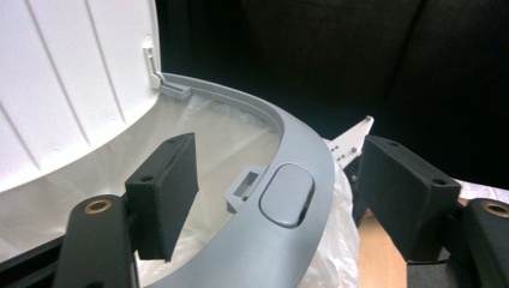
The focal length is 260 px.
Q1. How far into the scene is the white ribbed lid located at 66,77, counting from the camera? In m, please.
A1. about 0.160 m

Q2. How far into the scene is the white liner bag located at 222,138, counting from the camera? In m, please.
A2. about 0.239 m

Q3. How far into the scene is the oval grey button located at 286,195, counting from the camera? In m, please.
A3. about 0.128 m

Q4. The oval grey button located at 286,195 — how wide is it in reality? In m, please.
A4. about 0.021 m

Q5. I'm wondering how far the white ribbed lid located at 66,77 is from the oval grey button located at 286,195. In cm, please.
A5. about 15.1 cm

